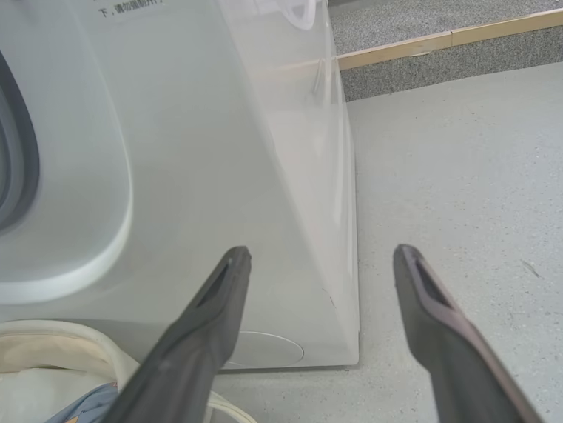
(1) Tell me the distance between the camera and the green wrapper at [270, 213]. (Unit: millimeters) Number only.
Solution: No green wrapper in view
